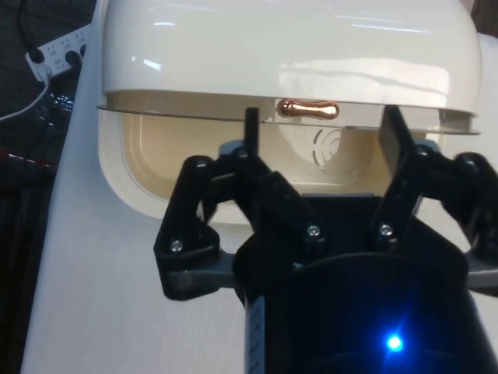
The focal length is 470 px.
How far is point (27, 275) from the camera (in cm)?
137.3
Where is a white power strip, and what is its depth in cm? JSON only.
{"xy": [54, 51], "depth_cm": 135.5}
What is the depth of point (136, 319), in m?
0.65
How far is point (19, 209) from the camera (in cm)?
134.8
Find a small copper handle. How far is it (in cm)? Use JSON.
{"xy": [289, 107], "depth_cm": 36.4}
